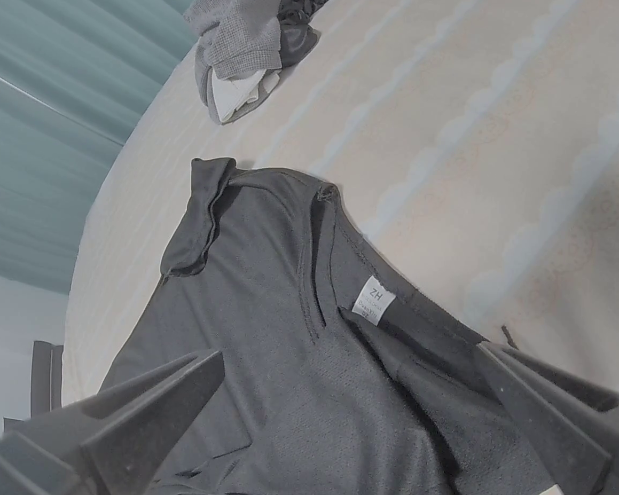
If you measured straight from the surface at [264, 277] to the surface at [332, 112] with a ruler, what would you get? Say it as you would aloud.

one hundred fifty-one millimetres

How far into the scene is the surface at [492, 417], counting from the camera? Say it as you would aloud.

ninety-five millimetres

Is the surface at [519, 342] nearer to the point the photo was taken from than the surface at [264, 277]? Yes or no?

yes

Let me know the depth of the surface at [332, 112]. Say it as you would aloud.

two hundred twenty-three millimetres

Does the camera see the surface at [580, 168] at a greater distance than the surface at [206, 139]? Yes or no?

no

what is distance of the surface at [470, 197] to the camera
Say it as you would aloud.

one hundred thirty-two millimetres

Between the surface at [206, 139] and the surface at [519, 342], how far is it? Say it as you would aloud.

four hundred thirty-six millimetres

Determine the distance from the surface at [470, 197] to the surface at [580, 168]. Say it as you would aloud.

sixty-one millimetres

